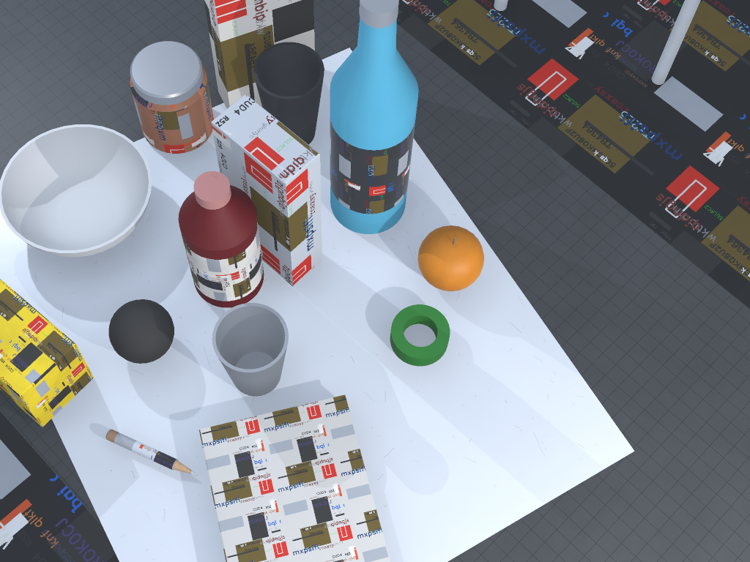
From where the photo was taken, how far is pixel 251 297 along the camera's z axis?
103.5 centimetres

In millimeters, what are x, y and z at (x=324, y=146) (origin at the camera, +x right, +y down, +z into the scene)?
(-52, -139, 1120)

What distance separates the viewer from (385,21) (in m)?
0.826

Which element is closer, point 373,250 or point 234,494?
point 234,494

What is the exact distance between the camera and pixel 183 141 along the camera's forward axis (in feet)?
3.562

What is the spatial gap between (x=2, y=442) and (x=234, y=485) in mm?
1106

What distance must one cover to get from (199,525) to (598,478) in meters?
0.356

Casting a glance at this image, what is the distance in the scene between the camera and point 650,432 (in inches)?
39.05

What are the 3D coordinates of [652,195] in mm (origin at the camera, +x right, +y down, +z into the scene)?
(558, -172, 2178)

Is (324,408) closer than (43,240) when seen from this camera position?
Yes

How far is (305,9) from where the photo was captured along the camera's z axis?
1.035 meters

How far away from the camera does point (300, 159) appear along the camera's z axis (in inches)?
34.91

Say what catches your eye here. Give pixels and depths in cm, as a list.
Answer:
- cup (291,79): 109.0 cm
- jar (171,96): 102.4 cm

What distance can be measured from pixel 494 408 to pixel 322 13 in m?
0.491

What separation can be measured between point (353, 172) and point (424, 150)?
16.4 cm

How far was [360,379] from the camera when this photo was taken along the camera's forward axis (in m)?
1.005

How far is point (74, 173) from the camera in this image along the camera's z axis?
42.66 inches

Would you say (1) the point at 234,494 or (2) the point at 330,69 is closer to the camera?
(1) the point at 234,494
